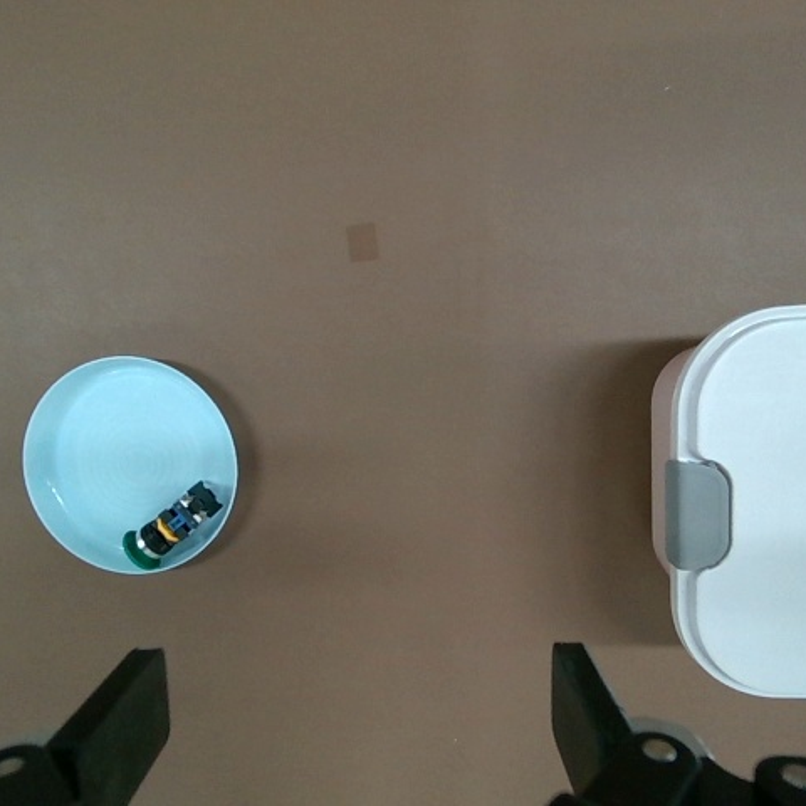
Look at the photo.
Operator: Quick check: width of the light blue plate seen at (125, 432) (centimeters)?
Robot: roughly 18.3 cm
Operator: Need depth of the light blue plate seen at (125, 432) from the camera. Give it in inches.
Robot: Maybe 22.0 in.
